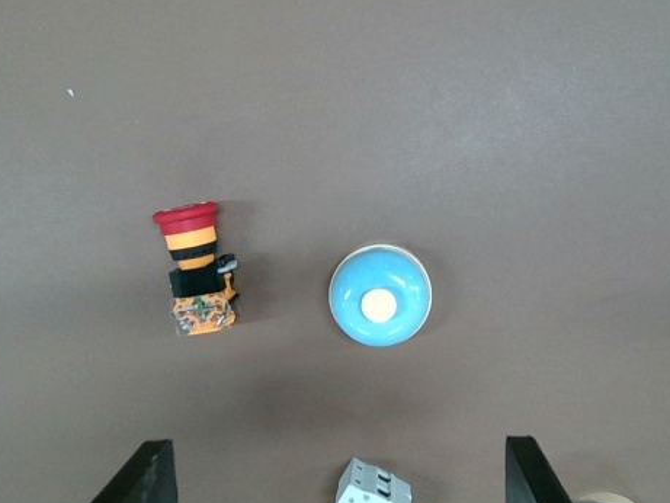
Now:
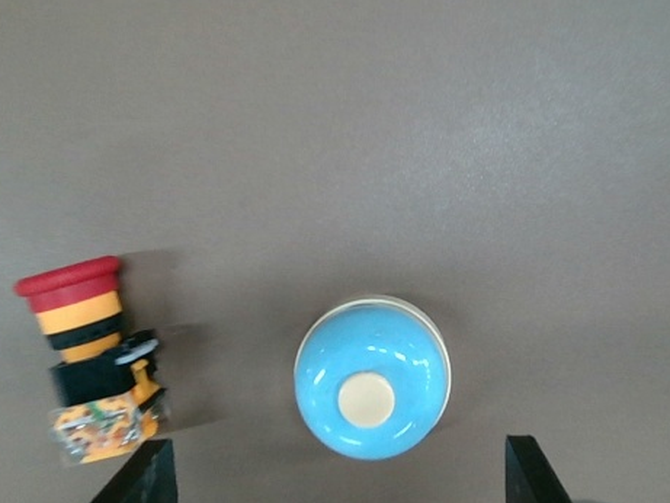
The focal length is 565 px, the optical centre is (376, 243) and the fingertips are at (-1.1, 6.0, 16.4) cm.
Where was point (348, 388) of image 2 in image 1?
[368, 297]
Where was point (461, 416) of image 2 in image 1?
[435, 328]
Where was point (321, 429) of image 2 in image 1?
[346, 324]
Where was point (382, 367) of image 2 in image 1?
[390, 287]
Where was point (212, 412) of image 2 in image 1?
[271, 312]
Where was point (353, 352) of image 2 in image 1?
[372, 276]
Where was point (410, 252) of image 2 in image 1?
[412, 216]
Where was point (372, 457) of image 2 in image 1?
[378, 344]
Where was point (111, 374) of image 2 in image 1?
[213, 278]
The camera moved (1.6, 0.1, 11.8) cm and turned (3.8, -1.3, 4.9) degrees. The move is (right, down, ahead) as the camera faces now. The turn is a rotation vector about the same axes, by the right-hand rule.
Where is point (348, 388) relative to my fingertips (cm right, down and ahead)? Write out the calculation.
Match in image 1: (368, 297)
Lens distortion: small
Without the rotation = (368, 297) rotated by (-3.8, 1.3, -4.9) degrees = (387, 335)
Parallax in y = 335 − 388 = -53 px
Pixels from centre = 335 − 243 = 92 px
Depth = (focal length × move down − pixels from centre × move ahead) / parallax = (565 × 0.1 − 92 × 11.8) / (-53) = (56.5 − 1085.6) / (-53) = -1029.1 / (-53) = 19.4 cm
Right of the camera = (x − centre x) × depth / focal length = (348 − 376) × 19.4 / 565 = -1.0 cm
Down from the camera = (y − centre y) × depth / focal length = (388 − 243) × 19.4 / 565 = 5.0 cm
From the fingertips = (right, down, depth) − fingertips = (-1.0, 5.0, 19.4) − (-1.1, 6.0, 16.4) = (0.1, -1.0, 3.0) cm
Is that point where the fingertips would close? no
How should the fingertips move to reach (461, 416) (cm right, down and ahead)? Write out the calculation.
Match in image 1: (435, 328)
Lens distortion: small
Without the rotation = (435, 328) rotated by (-3.8, 1.3, -4.9) degrees = (458, 361)
Parallax in y = 361 − 416 = -55 px
Pixels from centre = 361 − 243 = 118 px
Depth = (focal length × move down − pixels from centre × move ahead) / parallax = (565 × 0.1 − 118 × 11.8) / (-55) = (56.5 − 1392.4) / (-55) = -1335.9 / (-55) = 24.3 cm
Right of the camera = (x − centre x) × depth / focal length = (461 − 376) × 24.3 / 565 = 3.7 cm
Down from the camera = (y − centre y) × depth / focal length = (416 − 243) × 24.3 / 565 = 7.4 cm
From the fingertips = (right, down, depth) − fingertips = (3.7, 7.4, 24.3) − (-1.1, 6.0, 16.4) = (4.8, 1.4, 7.9) cm
Is that point where the fingertips would close? no
